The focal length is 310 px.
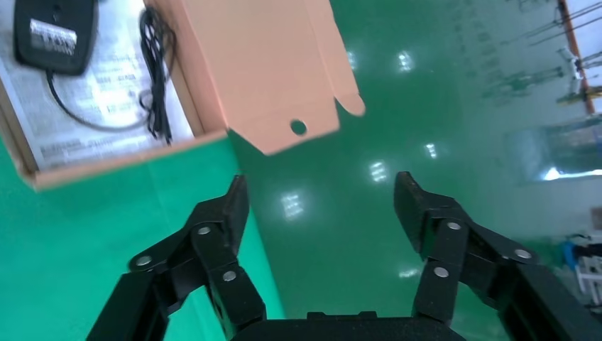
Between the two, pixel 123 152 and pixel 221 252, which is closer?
pixel 221 252

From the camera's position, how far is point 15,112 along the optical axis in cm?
26.9

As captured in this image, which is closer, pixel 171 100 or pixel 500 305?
pixel 500 305

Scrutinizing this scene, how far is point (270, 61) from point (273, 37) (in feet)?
0.107

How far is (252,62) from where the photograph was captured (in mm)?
363

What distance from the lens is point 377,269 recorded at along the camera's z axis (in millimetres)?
578

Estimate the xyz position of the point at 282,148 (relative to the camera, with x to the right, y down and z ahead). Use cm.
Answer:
(-2.5, -3.1, 36.9)

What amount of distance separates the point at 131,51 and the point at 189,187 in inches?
6.44

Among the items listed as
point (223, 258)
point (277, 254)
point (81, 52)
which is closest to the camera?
point (223, 258)

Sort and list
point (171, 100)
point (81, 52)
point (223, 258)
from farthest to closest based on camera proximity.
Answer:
point (171, 100)
point (81, 52)
point (223, 258)

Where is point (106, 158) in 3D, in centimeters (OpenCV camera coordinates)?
(-19.7, -1.6, 30.9)

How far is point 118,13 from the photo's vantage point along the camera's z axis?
338 millimetres

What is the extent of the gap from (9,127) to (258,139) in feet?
0.724

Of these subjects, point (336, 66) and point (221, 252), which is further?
point (336, 66)

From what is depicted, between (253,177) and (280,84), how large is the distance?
5.06 inches

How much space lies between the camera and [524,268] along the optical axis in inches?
3.58

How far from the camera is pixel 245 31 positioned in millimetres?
362

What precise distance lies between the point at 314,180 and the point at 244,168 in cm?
13.3

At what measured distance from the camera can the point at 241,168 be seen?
16.21 inches

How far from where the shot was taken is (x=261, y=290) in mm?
400

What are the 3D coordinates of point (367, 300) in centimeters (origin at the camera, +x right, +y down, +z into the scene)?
(11.4, 22.4, 54.5)

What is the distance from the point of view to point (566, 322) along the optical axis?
74mm

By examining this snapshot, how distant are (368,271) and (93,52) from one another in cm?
51.3
